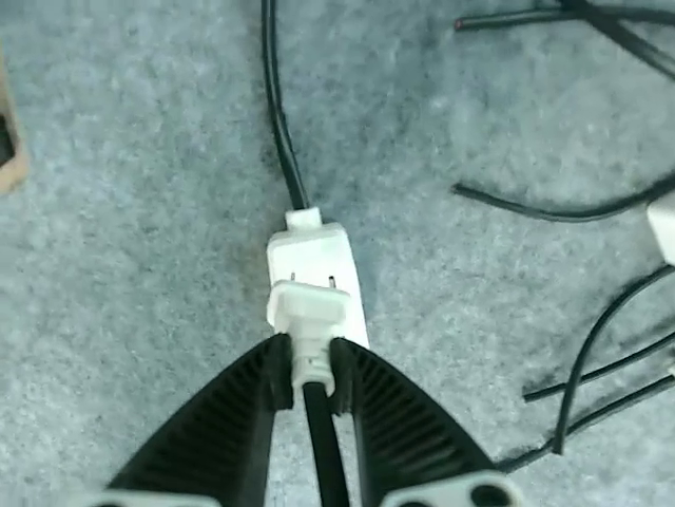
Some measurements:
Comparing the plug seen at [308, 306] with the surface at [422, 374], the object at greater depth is the surface at [422, 374].
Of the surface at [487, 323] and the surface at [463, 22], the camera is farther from the surface at [487, 323].
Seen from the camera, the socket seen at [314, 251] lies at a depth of 15.7 cm.
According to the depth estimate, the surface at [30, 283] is 16.7 cm from the camera.
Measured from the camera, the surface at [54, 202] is 15.9 cm away.
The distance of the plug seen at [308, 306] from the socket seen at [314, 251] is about 3.1 cm.
